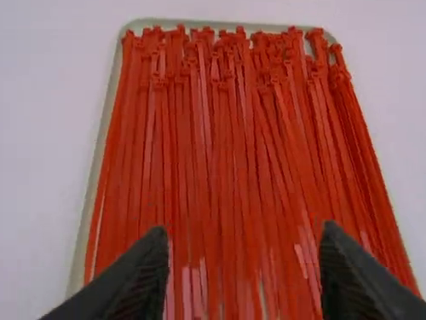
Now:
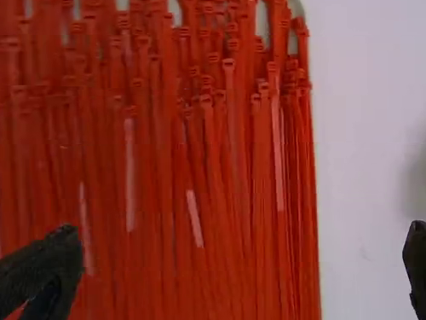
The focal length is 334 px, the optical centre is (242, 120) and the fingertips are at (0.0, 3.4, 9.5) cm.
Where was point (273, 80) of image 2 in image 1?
[321, 73]
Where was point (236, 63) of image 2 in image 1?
[293, 62]
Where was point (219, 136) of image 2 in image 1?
[286, 103]
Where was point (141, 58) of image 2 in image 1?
[230, 62]
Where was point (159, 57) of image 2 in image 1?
[241, 61]
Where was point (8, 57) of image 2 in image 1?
[151, 59]
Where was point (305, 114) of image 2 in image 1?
[350, 93]
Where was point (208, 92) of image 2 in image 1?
[276, 77]
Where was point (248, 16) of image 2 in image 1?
[297, 39]
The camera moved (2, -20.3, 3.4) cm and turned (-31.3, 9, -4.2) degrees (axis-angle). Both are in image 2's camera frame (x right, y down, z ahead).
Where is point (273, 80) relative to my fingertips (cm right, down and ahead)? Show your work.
In image 1: (321, 73)
Lens distortion: small
Without the rotation = (321, 73) rotated by (31.3, -9, 4.2) degrees = (291, -142)
Parallax in y = -142 - 80 = -222 px
Pixels from centre = -142 - 120 = -262 px
Depth = (focal length × move down - pixels from centre × move ahead) / parallax = (334 × (-20.3) - (-262) × 3.4) / (-222) = (-6780.2 - (-890.8)) / (-222) = -5889.4 / (-222) = 26.5 cm
Right of the camera = (x - centre x) × depth / focal length = (273 - 242) × 26.5 / 334 = 2.5 cm
Down from the camera = (y - centre y) × depth / focal length = (80 - 120) × 26.5 / 334 = -3.2 cm
Offset = (right, down, depth) - fingertips = (2.5, -3.2, 26.5) - (0.0, 3.4, 9.5) = (2.5, -6.6, 17.0) cm
Would the fingertips close on that exact spot? no
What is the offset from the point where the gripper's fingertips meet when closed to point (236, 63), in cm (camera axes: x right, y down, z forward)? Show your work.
In image 1: (293, 62)
Lens distortion: small
Without the rotation = (293, 62) rotated by (31.3, -9, 4.2) degrees = (259, -165)
Parallax in y = -165 - 63 = -228 px
Pixels from centre = -165 - 120 = -285 px
Depth = (focal length × move down - pixels from centre × move ahead) / parallax = (334 × (-20.3) - (-285) × 3.4) / (-228) = (-6780.2 - (-969)) / (-228) = -5811.2 / (-228) = 25.5 cm
Right of the camera = (x - centre x) × depth / focal length = (236 - 242) × 25.5 / 334 = -0.5 cm
Down from the camera = (y - centre y) × depth / focal length = (63 - 120) × 25.5 / 334 = -4.4 cm
Offset = (right, down, depth) - fingertips = (-0.5, -4.4, 25.5) - (0.0, 3.4, 9.5) = (-0.5, -7.8, 16.0) cm
Would the fingertips close on that exact spot? no
